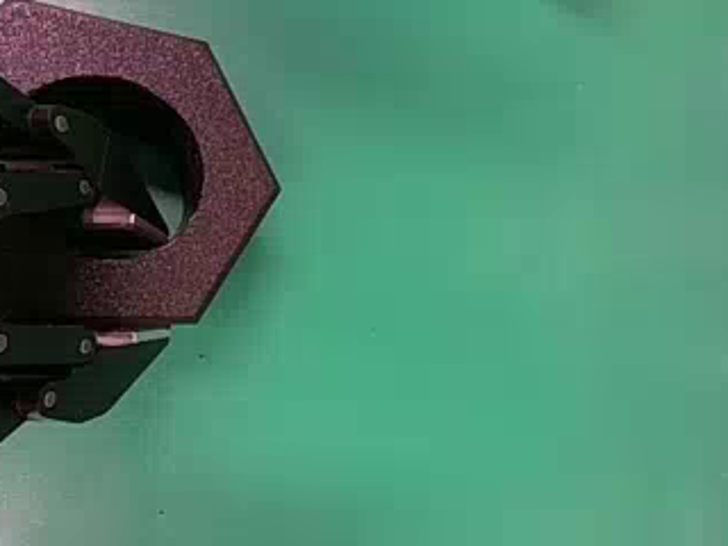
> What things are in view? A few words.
Maroon hexagonal nut, black gripper fingers, green surface
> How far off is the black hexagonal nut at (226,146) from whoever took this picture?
Estimated at 0.152 m.
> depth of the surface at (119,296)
Roughly 0.135 m.
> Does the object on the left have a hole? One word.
Yes
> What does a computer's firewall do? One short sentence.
A firewall filters network traffic to block unwanted connections.
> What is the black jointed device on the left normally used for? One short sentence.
It is used for grasping and holding objects.
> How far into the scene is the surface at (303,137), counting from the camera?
Depth: 0.228 m.
